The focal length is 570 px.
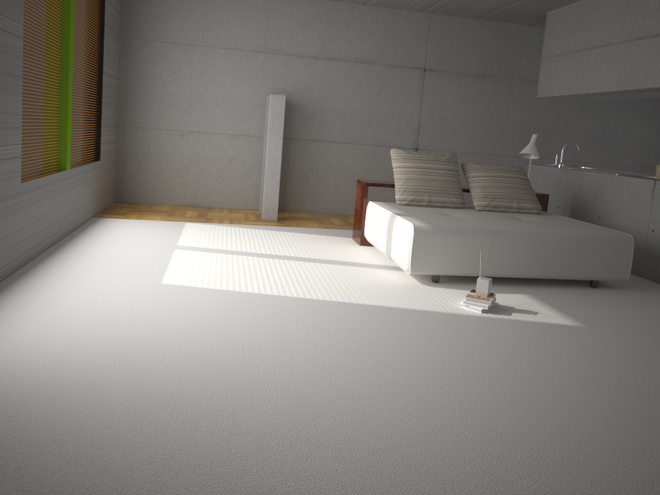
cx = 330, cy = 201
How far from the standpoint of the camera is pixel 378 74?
8615 mm

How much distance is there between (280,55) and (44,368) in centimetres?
634

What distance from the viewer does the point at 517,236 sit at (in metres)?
5.00

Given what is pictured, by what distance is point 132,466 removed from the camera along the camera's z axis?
6.64 ft

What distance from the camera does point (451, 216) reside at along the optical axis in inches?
223

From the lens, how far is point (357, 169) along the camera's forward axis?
28.7ft

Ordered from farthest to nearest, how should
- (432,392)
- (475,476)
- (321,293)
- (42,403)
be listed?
(321,293)
(432,392)
(42,403)
(475,476)

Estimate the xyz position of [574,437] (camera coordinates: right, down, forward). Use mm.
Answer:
(1064, 1027, 2479)

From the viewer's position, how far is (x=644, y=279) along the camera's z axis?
584cm

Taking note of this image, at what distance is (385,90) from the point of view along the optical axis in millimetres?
8662

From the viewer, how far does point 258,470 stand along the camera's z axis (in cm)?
206

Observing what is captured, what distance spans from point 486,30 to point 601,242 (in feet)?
15.6

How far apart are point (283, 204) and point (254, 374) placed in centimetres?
583

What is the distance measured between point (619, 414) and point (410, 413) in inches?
41.1

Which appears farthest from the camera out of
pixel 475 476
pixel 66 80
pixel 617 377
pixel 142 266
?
pixel 66 80

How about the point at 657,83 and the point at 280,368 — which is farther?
the point at 657,83

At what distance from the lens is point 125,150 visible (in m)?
8.11

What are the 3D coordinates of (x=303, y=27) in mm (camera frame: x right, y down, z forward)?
(-391, -2549, 8321)

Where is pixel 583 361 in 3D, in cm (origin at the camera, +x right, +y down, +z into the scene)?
(151, 95, 340)

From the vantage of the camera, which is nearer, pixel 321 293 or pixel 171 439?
pixel 171 439

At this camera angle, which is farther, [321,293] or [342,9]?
[342,9]

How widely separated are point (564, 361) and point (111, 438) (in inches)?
99.1

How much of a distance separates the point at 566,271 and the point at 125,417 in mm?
4069
